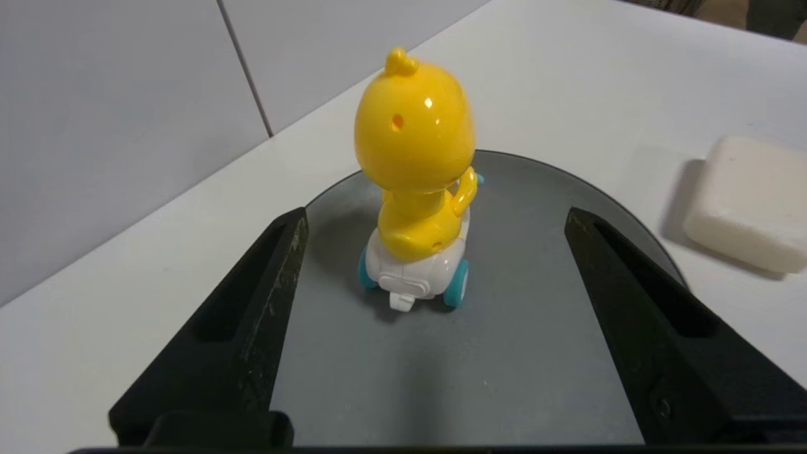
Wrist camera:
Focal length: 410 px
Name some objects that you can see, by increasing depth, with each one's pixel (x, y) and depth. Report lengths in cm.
yellow duck toy: [413, 132]; 15.7 cm
gray round plate: [525, 357]; 20.7 cm
white sponge block: [749, 205]; 23.8 cm

